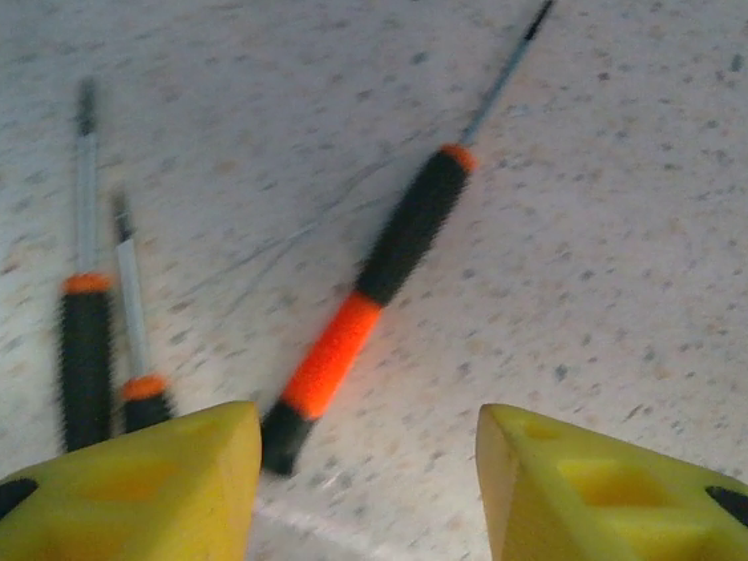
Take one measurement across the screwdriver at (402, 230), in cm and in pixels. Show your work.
Physical span ≈ 1.3 cm
Opposite edges: (388, 221), (429, 246)
Span in the image = √((429 − 388)² + (246 − 221)²) = 48 px
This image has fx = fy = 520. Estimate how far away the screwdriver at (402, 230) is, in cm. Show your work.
Depth = focal length × physical span ÷ span in the image = 520 × 1.3 ÷ 48 = 14.1 cm
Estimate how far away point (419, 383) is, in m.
0.142
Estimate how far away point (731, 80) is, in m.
0.150
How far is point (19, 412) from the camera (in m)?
0.133
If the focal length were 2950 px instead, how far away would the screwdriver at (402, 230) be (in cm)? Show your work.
Depth = focal length × physical span ÷ span in the image = 2950 × 1.3 ÷ 48 = 79.9 cm
